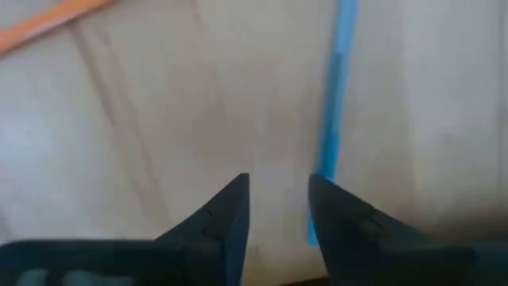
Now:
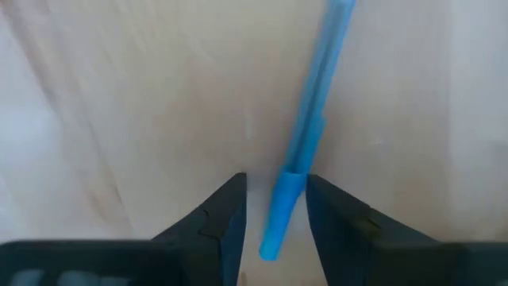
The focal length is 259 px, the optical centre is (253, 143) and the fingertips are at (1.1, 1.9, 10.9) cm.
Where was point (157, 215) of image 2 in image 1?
[187, 200]
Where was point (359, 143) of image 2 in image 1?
[346, 139]
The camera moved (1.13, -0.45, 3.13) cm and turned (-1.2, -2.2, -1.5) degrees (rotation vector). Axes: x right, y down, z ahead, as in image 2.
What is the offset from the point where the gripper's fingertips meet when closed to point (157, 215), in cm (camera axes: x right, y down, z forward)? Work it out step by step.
Match in image 1: (187, 200)
Lens distortion: small
Without the rotation = (187, 200) rotated by (1.2, 2.2, 1.5) degrees = (196, 192)
Disparity in x = 196 - 157 = 39 px
Pixels from centre = 196 - 253 = -57 px
Depth = (focal length * move right - pixels from centre * move ahead) / disparity = (259 * 1.13 - (-57) * 3.13) / 39 = (292.67 - (-178.41)) / 39 = 471.08 / 39 = 12.1 cm
Right of the camera = (x - centre x) * depth / focal length = (157 - 253) * 12.1 / 259 = -4.5 cm
Down from the camera = (y - centre y) * depth / focal length = (215 - 143) * 12.1 / 259 = 3.4 cm
Offset = (right, down, depth) - fingertips = (-4.5, 3.4, 12.1) - (1.1, 1.9, 10.9) = (-5.6, 1.5, 1.2) cm
Between the fingers? no
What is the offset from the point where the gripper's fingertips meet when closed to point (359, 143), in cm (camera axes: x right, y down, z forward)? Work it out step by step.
Match in image 1: (346, 139)
Lens distortion: small
Without the rotation = (346, 139) rotated by (1.2, 2.2, 1.5) degrees = (358, 136)
Disparity in y = 136 - 143 = -7 px, too small to triangulate
Depth ~ 10.3 cm
Right of the camera = (x - centre x) * depth / focal length = (359 - 253) * 10.3 / 259 = 4.2 cm
Down from the camera = (y - centre y) * depth / focal length = (143 - 143) * 10.3 / 259 = 0.0 cm
Offset = (right, down, depth) - fingertips = (4.2, 0.0, 10.3) - (1.1, 1.9, 10.9) = (3.1, -1.9, -0.6) cm
Between the fingers? no
